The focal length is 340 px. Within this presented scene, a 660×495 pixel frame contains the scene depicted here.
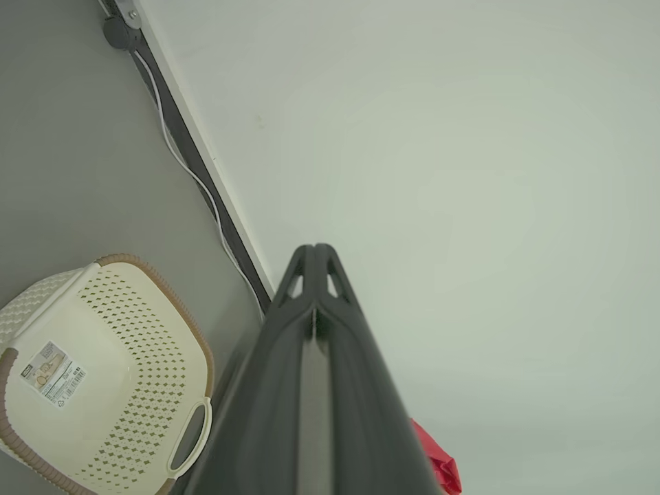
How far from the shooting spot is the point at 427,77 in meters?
0.431

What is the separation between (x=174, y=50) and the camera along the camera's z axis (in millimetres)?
475

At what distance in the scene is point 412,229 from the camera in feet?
1.802

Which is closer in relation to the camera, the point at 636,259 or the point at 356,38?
the point at 356,38

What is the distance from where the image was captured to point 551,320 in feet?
1.933

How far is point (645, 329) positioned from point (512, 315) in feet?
0.830

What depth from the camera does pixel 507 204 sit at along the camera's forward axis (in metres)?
0.497

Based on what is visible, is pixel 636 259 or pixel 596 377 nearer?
pixel 636 259

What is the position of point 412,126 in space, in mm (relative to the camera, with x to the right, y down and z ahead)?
(113, -166, 465)

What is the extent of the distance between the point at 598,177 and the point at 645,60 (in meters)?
0.146

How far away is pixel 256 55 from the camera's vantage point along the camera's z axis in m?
0.451

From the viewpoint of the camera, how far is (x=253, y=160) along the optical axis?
53.9 cm

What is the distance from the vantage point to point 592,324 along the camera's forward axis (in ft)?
1.958

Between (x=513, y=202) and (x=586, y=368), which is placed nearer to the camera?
(x=513, y=202)

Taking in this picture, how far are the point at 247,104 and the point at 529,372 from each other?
0.698 meters

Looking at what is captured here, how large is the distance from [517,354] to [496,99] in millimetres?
456

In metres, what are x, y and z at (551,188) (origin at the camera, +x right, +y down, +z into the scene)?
(0.303, -0.081, 0.476)

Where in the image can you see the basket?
(89, 371)
